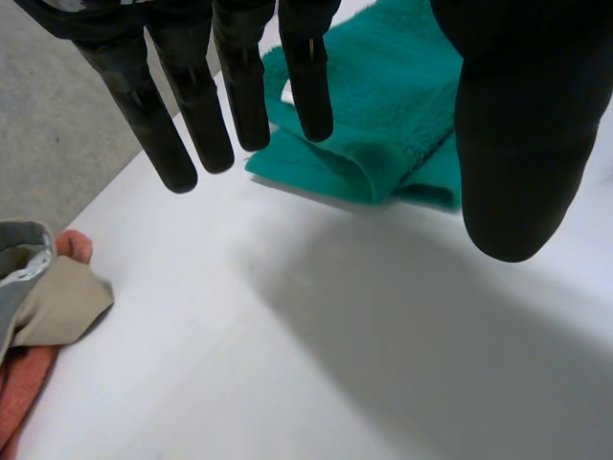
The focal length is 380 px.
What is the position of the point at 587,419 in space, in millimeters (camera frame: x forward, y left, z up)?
(149, -112, -74)

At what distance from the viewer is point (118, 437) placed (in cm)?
22.7

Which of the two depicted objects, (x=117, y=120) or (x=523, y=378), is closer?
(x=523, y=378)

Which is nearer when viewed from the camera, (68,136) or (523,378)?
(523,378)

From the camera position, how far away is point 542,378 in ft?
0.539

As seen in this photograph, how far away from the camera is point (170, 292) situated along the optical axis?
29.0cm

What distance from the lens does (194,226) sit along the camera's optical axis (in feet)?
1.090

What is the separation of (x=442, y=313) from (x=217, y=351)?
13.6cm

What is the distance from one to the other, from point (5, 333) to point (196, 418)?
197 millimetres

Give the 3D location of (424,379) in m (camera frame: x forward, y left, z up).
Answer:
(0.182, -0.057, -0.071)

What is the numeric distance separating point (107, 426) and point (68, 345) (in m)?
0.118

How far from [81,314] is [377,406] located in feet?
0.835

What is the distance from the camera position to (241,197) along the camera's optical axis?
32.2 cm

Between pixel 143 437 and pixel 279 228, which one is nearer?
pixel 143 437

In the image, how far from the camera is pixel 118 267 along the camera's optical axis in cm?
36.5

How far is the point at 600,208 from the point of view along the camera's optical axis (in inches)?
7.89

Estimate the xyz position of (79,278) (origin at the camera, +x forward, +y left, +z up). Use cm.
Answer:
(32.0, 19.6, -3.9)

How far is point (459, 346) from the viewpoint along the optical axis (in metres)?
0.185

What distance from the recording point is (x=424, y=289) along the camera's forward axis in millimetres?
209

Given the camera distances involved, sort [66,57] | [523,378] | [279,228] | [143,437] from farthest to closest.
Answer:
[66,57], [279,228], [143,437], [523,378]

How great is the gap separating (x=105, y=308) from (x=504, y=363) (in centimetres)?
30.7

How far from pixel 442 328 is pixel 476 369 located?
2.5 cm

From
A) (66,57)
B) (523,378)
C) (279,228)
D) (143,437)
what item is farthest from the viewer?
(66,57)
